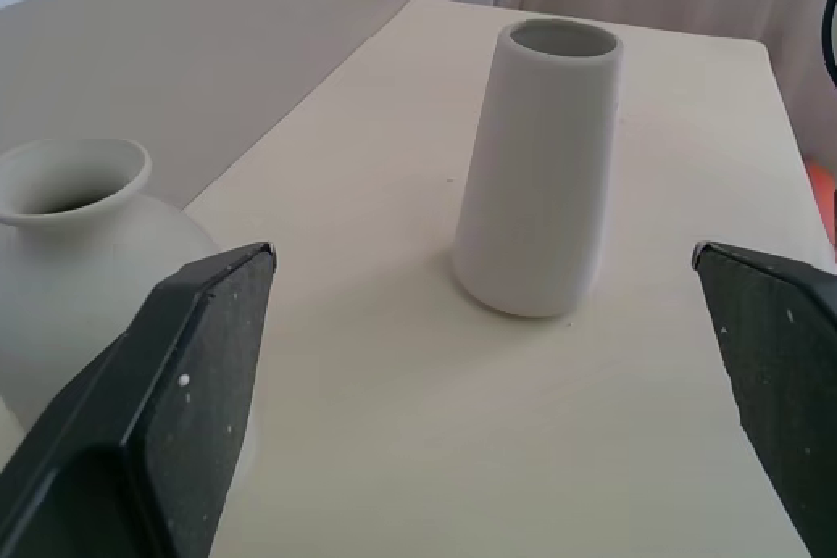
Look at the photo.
Quick one: is the wider plain white cylinder vase at x=531, y=221 under 1 inch wide? Reply YES or NO.
NO

Please estimate the real-world length of the wider plain white cylinder vase at x=531, y=221, taking its longest visible dimension. (in inches)
5.7 inches

Let me know the depth of the wider plain white cylinder vase at x=531, y=221. (in inches)
11.8 inches

